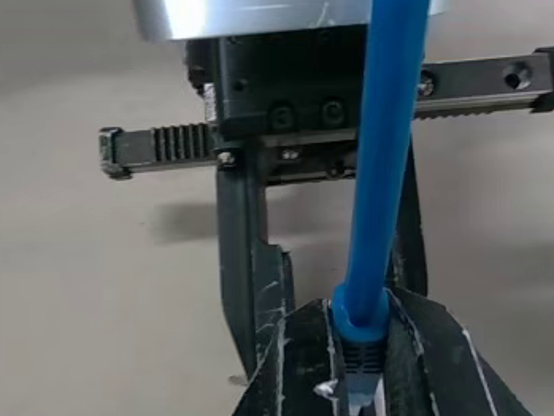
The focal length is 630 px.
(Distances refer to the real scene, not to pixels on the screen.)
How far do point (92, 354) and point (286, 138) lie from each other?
7.7cm

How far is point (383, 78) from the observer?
0.06 metres

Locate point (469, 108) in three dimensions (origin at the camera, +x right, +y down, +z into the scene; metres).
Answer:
(0.046, -0.023, 0.149)

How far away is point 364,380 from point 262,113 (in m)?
0.06

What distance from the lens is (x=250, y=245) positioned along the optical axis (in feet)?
0.42

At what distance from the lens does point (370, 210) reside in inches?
3.00

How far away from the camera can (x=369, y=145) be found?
0.07m

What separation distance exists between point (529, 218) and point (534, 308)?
2.8 centimetres

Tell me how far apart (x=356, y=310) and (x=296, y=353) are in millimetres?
14

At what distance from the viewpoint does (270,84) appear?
122 millimetres

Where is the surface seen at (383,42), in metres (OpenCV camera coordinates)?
(0.011, -0.016, 0.063)

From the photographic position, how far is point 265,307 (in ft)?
0.41

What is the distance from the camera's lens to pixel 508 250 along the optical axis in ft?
0.57

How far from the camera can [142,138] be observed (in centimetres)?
16.1

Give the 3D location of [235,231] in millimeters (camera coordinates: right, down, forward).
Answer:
(-9, 5, 131)

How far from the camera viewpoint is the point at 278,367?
7.3 cm
